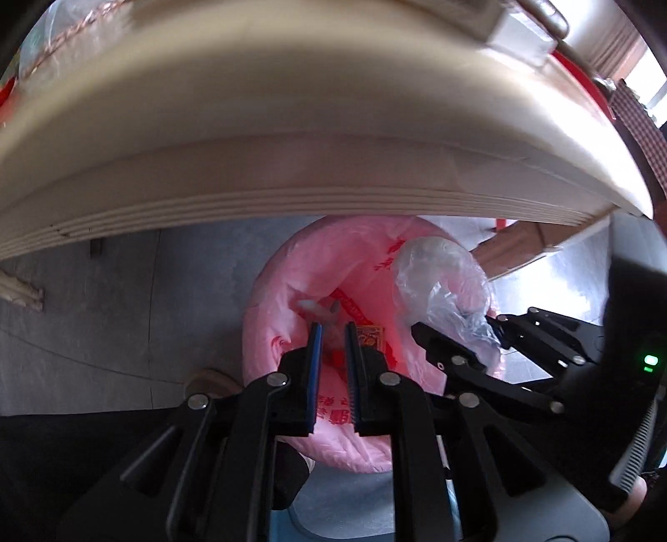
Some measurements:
true distance the surface at [260, 236] to the surface at [134, 327]: 348 mm
sensor-to-surface at [260, 236] distance: 514 mm
closer: the surface at [455, 219] or the surface at [435, 437]: The surface at [435, 437]
estimated depth of the surface at [435, 321]: 147 mm
lens-to-surface at [134, 327] distance: 414 mm
closest to lens, the surface at [274, 374] or the surface at [316, 114]: The surface at [316, 114]
distance between the surface at [455, 219] and the surface at [435, 437]: 634 mm
